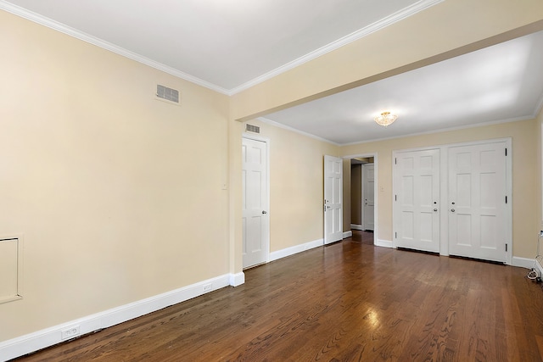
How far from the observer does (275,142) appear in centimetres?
472

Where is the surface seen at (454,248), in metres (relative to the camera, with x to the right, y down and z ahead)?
(3.78, 1.40, 4.91)

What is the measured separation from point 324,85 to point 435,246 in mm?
4700

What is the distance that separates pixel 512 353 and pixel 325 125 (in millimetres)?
3914

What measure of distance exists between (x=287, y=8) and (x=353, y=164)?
7.40m

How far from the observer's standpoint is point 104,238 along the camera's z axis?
2314mm

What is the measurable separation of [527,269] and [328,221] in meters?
3.56

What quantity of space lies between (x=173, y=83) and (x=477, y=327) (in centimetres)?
417

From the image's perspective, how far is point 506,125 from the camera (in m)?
4.40

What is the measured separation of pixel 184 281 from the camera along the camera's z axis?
2.90m

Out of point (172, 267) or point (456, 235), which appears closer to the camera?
point (172, 267)

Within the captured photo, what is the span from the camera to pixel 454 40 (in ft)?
5.54

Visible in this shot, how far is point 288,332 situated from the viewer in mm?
2250

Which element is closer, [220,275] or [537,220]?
[220,275]

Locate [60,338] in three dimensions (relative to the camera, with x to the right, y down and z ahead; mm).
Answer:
(-1821, 1363, 2049)

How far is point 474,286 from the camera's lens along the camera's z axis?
3336mm

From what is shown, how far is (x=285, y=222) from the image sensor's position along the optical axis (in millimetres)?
4914

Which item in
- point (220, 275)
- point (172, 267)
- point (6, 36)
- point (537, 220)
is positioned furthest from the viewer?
point (537, 220)

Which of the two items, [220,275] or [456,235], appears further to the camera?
[456,235]

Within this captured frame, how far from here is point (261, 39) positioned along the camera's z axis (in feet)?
7.38

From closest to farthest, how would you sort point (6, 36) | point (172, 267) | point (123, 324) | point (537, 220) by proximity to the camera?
point (6, 36) → point (123, 324) → point (172, 267) → point (537, 220)

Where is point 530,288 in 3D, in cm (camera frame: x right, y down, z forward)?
(357, 148, 327)

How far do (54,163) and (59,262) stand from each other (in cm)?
87
